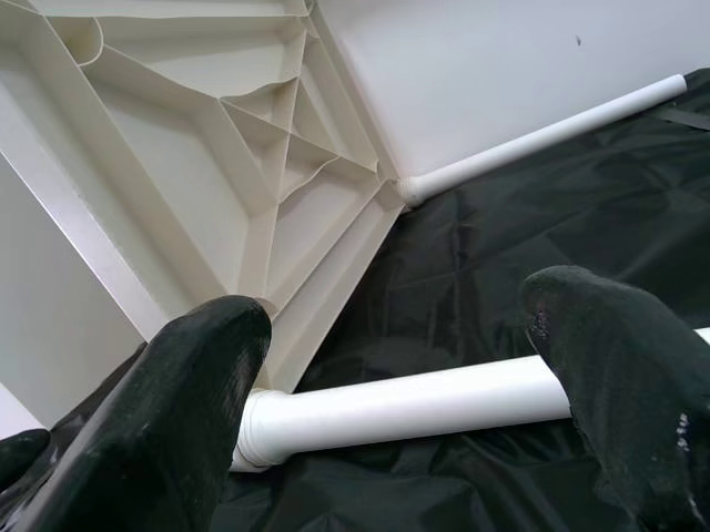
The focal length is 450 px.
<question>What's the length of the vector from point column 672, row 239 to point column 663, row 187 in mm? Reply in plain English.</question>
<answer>Just about 95mm.</answer>
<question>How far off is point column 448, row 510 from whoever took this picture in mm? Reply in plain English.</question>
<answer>Close to 233mm.</answer>
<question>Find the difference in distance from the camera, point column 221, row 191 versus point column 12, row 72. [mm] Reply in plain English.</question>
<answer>139mm.</answer>
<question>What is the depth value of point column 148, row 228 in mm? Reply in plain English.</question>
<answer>Maybe 331mm.</answer>
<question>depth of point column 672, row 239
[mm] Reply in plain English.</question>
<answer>Close to 376mm.</answer>
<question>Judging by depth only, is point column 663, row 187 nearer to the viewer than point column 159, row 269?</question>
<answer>Nope.</answer>
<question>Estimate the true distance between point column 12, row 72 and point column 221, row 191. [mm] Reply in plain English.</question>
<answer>Somewhere around 171mm.</answer>
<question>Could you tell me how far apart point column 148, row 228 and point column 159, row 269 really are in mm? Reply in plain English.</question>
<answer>approx 31mm</answer>
